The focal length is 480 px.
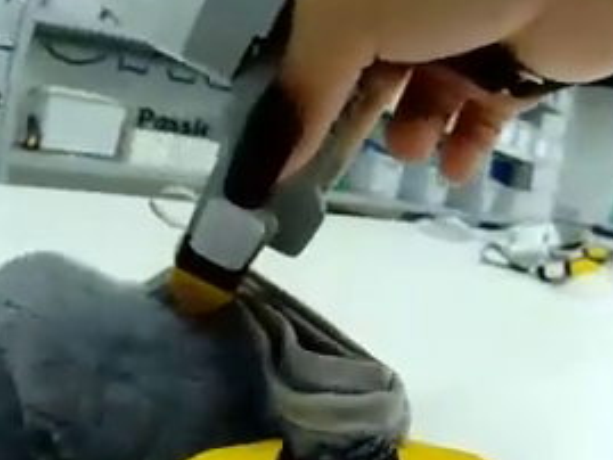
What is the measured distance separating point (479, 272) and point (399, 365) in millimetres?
499

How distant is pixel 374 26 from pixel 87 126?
84.97 inches

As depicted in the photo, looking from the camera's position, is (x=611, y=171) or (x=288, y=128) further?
(x=611, y=171)

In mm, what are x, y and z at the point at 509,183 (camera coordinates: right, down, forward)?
(2008, -465, 4493)

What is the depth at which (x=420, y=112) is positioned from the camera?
0.526 ft

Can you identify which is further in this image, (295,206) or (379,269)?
(379,269)

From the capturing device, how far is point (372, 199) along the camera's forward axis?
2900 mm

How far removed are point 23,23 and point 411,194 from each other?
8.599 ft

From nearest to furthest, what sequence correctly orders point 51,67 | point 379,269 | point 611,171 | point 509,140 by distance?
point 379,269 < point 51,67 < point 509,140 < point 611,171

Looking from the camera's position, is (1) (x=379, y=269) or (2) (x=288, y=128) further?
(1) (x=379, y=269)

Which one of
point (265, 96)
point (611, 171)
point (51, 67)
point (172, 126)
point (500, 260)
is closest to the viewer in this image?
point (265, 96)

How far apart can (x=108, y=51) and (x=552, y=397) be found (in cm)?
252.7

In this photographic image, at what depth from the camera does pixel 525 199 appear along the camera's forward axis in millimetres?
4245

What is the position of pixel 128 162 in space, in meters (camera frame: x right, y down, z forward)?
(-0.816, -0.306, 2.101)

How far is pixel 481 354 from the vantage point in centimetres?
37.9

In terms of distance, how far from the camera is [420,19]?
0.10 m

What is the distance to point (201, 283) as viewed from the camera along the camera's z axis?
0.16 metres

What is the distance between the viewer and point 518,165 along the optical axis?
4465 mm

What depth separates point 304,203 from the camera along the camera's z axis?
163mm

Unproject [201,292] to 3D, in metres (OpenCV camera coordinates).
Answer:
(-0.036, 0.022, 0.163)

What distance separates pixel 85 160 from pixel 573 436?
6.615 ft

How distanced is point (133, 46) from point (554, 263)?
7.525ft

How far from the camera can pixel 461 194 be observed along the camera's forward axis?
12.078ft
